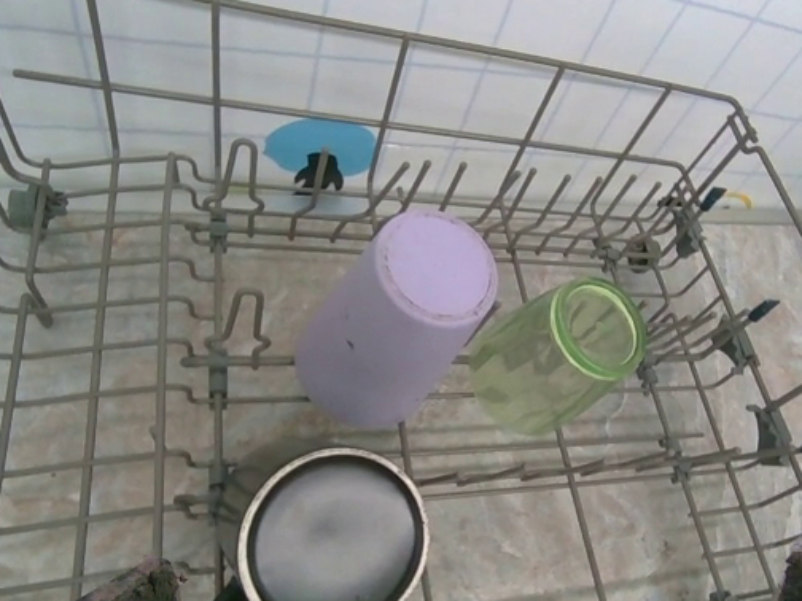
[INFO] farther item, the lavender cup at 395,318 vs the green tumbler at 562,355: green tumbler
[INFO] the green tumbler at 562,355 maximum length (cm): 11.2
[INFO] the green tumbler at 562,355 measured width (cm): 7.3
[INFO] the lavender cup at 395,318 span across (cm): 6.7
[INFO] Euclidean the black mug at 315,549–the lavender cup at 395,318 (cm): 10.3
